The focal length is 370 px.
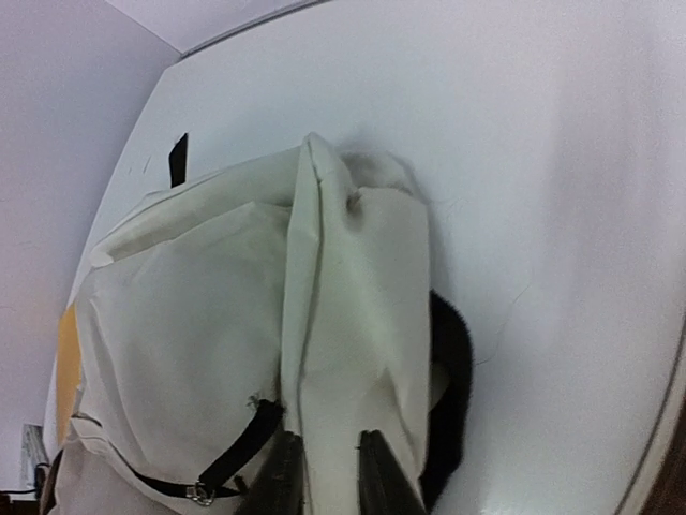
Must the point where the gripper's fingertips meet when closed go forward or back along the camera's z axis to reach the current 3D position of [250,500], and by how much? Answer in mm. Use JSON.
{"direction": "back", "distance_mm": 34}

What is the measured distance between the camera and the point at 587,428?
4.31 inches

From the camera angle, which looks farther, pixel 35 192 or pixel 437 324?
pixel 35 192

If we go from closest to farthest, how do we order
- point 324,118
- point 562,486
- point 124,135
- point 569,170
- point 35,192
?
1. point 562,486
2. point 569,170
3. point 324,118
4. point 35,192
5. point 124,135

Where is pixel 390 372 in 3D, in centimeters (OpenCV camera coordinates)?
(2.1, 4.3, 13.4)

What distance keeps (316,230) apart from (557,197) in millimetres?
112

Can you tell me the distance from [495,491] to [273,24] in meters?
0.438

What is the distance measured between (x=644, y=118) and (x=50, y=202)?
693mm

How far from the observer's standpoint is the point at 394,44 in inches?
9.04

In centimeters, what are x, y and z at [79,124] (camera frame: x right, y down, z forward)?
(-41.6, -21.7, 47.7)

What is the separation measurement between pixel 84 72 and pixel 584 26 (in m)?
0.657

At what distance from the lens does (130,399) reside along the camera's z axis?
0.572ft

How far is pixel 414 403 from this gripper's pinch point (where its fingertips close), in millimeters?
44

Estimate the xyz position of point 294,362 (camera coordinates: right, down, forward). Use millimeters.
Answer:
(-18, 44, 153)

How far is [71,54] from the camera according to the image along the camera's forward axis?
16.88 inches

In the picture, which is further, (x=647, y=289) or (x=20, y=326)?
(x=20, y=326)

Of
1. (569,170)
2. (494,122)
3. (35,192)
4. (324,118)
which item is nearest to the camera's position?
(569,170)

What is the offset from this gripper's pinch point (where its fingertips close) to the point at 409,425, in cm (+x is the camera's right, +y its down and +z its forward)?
(2.5, 1.1, 3.2)

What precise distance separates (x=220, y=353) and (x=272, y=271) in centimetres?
5.0

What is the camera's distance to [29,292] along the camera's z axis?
461 millimetres

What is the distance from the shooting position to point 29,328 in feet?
1.529

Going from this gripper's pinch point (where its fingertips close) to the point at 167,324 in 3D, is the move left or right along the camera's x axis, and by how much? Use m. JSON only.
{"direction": "left", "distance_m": 0.093}

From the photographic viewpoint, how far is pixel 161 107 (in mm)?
472

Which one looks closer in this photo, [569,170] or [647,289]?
[647,289]

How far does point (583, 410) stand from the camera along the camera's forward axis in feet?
0.370

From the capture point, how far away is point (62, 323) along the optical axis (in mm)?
486

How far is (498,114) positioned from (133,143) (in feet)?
1.750
